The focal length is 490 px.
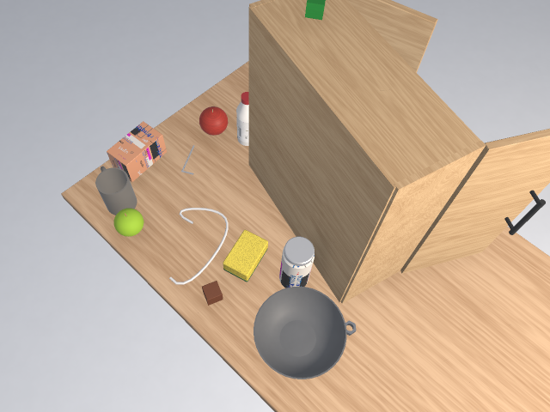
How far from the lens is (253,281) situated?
43.72 inches

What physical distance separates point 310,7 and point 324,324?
63.3cm

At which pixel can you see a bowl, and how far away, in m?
(300, 332), 1.052 m

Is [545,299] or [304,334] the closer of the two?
[304,334]

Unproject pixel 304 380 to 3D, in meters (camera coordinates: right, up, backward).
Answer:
(0.061, -0.358, -1.007)

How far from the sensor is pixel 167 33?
248.4 centimetres

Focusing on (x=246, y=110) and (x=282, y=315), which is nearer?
(x=282, y=315)

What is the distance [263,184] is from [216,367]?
77.3cm

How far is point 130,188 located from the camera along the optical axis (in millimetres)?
1132

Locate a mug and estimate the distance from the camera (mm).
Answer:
(113, 184), 1180 mm

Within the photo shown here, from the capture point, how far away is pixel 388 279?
3.699 ft

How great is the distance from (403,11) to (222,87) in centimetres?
64.9

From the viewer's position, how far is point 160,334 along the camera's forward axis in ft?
5.67

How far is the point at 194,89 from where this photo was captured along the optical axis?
7.564 ft

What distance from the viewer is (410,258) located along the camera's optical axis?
3.510 feet

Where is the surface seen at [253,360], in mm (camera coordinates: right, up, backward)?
(-44, -321, -1023)

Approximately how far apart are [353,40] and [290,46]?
0.357 ft

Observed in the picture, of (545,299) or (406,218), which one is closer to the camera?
(406,218)

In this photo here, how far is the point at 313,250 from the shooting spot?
0.99 meters

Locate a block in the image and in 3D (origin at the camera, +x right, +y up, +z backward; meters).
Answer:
(212, 293), at (-0.133, -0.187, -1.056)
